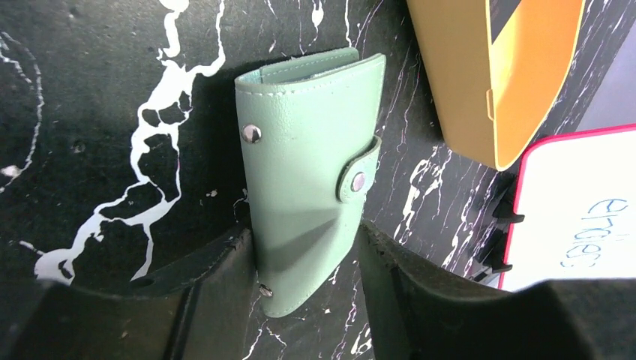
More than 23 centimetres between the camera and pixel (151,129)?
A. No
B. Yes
A.
